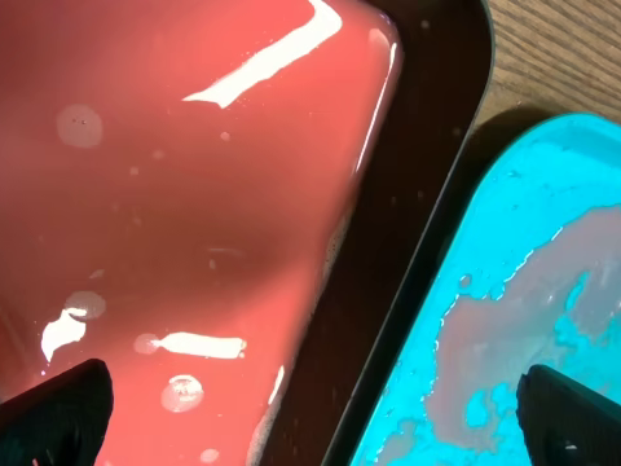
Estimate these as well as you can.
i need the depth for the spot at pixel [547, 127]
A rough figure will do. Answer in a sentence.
In camera coordinates, the spot at pixel [547, 127] has a depth of 17cm.
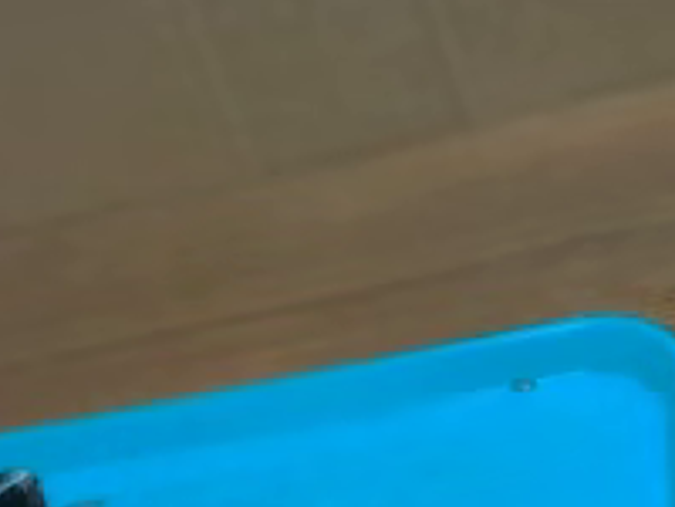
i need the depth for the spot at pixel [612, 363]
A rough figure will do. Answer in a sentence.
In camera coordinates, the spot at pixel [612, 363] has a depth of 40cm.
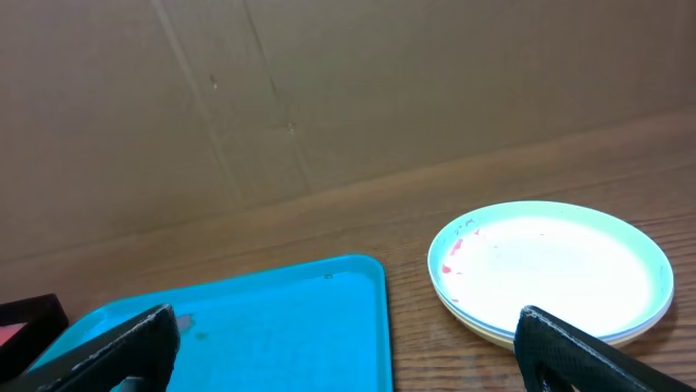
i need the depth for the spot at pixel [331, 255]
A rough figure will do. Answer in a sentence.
In camera coordinates, the spot at pixel [331, 255] has a depth of 46cm.
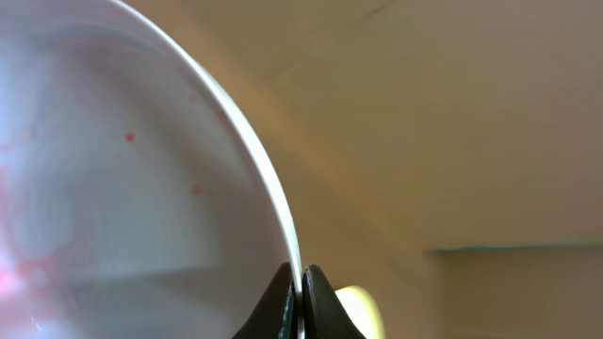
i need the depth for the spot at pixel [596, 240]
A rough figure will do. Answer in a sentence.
In camera coordinates, the spot at pixel [596, 240] has a depth of 67cm.
